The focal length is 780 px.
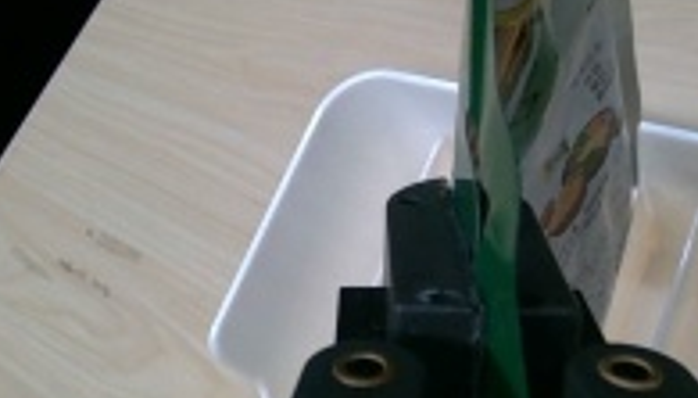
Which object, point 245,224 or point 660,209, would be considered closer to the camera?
point 660,209

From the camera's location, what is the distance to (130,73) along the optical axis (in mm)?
515

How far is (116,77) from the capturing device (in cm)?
52.1

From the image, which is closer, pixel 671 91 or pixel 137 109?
pixel 671 91

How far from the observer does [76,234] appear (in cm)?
47.8

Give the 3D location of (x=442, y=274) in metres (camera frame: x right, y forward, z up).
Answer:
(0.010, 0.086, -0.008)

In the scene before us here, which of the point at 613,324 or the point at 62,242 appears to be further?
the point at 62,242

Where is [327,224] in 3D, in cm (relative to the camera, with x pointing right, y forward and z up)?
(-0.8, 31.3, -1.0)

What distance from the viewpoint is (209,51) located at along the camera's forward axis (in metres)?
0.489

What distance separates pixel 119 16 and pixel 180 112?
0.384 feet

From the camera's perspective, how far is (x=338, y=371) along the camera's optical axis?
0.072m

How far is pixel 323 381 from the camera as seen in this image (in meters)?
0.070

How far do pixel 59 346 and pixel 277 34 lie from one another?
22.0 centimetres

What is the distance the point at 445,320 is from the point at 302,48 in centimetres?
38.9

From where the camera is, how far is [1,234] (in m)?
0.511

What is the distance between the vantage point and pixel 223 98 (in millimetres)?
467

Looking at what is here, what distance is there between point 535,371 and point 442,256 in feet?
0.055

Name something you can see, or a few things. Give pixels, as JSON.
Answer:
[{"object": "packet", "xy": [545, 95]}]
